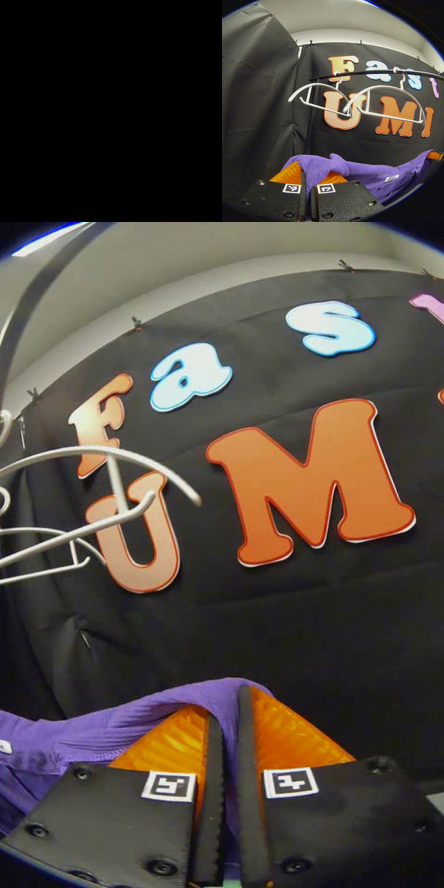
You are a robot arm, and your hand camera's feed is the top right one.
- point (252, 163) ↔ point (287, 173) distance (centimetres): 55.1
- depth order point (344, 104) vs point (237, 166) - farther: point (344, 104)
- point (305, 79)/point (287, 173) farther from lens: point (305, 79)
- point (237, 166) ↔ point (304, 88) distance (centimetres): 55.1
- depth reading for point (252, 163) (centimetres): 35.0
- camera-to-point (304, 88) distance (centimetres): 25.5
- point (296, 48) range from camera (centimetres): 81.4
